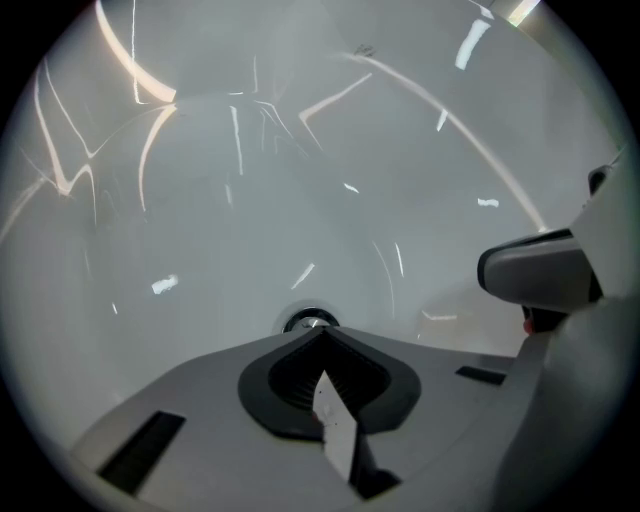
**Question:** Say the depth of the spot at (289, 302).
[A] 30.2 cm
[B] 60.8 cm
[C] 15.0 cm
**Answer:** C

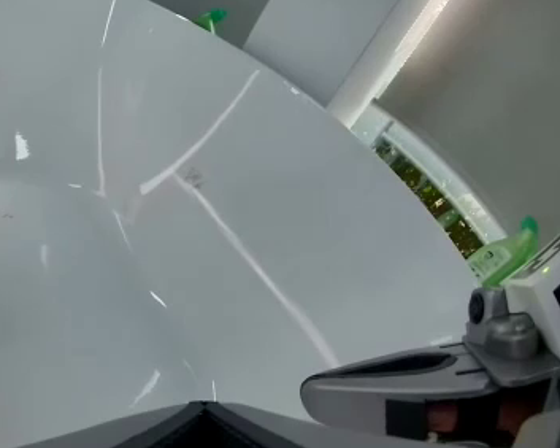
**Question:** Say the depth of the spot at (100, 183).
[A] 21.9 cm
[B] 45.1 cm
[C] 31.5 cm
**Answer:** B

